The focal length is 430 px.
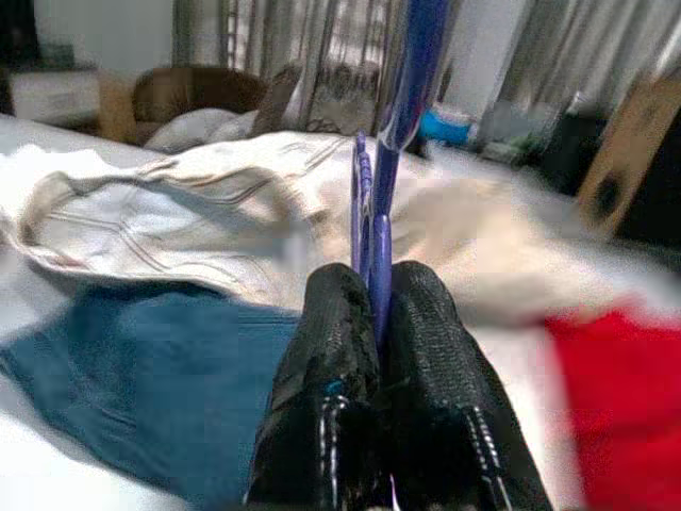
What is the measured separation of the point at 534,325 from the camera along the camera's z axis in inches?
14.80

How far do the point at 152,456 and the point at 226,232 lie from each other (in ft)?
0.74

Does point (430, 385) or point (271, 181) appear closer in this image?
point (430, 385)

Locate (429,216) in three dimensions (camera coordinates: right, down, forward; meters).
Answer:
(0.092, -0.032, 0.425)

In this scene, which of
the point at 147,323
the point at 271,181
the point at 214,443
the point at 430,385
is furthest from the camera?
the point at 271,181

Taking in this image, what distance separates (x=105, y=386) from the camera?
0.32 m

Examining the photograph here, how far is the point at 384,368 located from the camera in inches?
2.80

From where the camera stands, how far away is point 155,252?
1.410ft

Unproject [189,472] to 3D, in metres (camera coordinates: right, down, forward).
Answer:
(-0.087, 0.134, 0.255)

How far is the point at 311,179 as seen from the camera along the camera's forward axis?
1.521 feet

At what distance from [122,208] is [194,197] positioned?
0.268 feet

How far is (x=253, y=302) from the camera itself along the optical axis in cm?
35.9

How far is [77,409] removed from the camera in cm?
30.6

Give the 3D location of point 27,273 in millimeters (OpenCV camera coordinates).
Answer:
(-316, 25, 439)

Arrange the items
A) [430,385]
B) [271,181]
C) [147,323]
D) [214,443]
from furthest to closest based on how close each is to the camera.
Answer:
[271,181] > [147,323] > [214,443] > [430,385]

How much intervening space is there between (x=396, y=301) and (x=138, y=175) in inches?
17.03

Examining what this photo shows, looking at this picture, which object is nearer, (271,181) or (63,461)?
(63,461)

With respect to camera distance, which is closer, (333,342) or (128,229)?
(333,342)

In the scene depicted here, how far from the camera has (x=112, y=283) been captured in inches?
15.33

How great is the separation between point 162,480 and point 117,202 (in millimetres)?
298

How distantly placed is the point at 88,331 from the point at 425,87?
37.6 cm

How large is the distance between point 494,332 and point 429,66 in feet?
1.11

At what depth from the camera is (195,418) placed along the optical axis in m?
0.26
